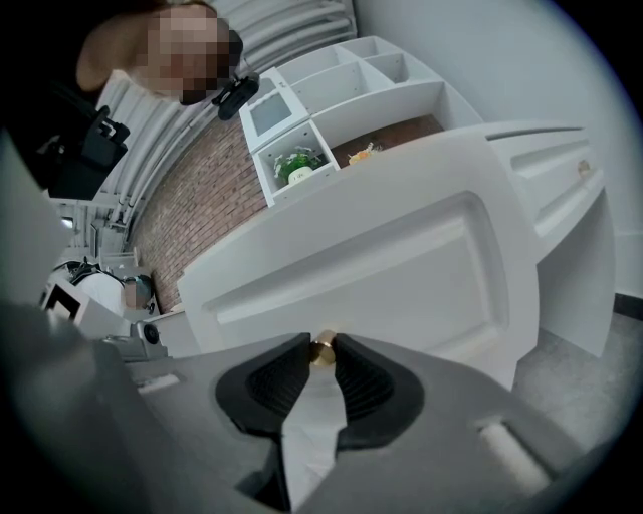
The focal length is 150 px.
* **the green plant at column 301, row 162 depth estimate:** 55 cm
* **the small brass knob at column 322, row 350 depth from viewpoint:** 10 cm
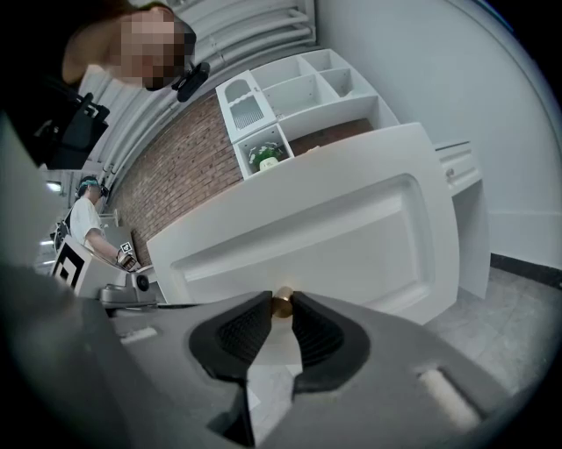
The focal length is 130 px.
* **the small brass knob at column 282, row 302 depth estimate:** 10 cm
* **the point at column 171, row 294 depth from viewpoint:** 14 cm
